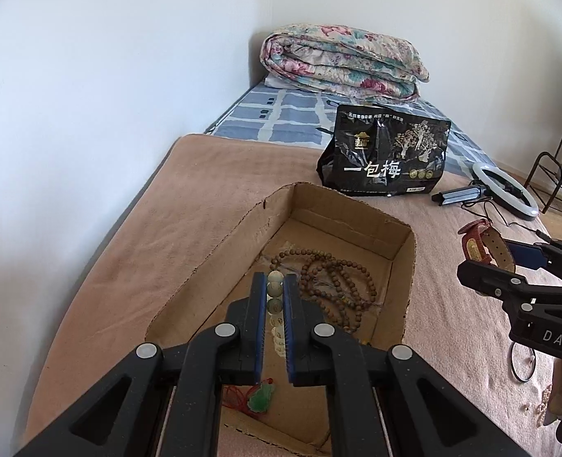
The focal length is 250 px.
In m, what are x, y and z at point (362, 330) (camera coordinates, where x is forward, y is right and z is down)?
(0.237, 0.085, 0.106)

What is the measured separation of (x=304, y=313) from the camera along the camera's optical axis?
9.0 cm

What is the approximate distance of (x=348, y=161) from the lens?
365 millimetres

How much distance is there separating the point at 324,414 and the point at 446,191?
48.0cm

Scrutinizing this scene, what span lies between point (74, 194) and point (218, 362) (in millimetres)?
299

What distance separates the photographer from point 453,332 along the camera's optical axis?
23.4 cm

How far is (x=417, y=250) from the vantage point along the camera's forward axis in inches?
12.99

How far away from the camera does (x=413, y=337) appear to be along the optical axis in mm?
234

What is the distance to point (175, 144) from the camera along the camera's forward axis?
0.456 meters

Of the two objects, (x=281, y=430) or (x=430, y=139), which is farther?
(x=430, y=139)

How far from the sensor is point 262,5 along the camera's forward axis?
2.752 feet

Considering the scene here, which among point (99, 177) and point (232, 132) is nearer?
point (99, 177)

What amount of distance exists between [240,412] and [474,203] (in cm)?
56.7

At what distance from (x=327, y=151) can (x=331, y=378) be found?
0.365 meters

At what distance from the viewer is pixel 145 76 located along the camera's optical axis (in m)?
0.316

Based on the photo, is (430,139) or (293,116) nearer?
(430,139)

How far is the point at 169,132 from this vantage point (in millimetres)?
443

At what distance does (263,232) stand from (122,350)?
0.683 ft

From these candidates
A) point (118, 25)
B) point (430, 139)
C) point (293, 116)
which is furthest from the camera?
point (293, 116)

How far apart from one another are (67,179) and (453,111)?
6.389ft

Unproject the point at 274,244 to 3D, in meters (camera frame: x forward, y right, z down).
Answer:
(0.310, -0.008, 0.019)

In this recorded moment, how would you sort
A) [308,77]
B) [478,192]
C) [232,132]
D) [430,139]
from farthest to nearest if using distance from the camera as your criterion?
[308,77] > [232,132] > [478,192] > [430,139]

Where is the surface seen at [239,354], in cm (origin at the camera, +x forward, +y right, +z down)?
(7.1, -1.2, 3.9)
